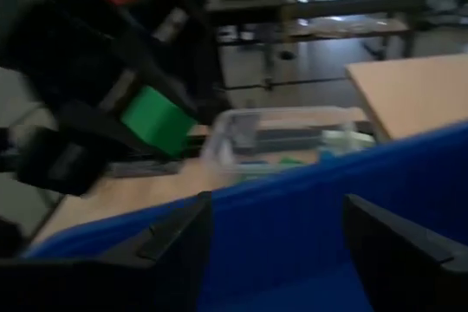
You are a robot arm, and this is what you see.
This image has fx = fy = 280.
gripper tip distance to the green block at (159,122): 4 in
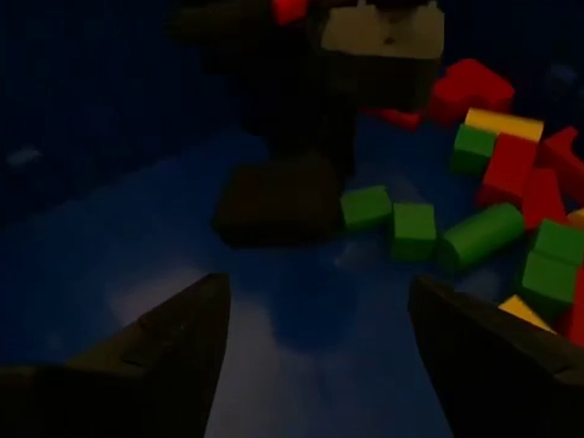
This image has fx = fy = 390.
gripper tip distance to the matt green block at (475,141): 11 in
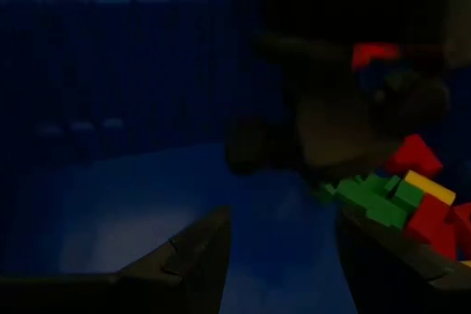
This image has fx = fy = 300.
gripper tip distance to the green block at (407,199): 12 in
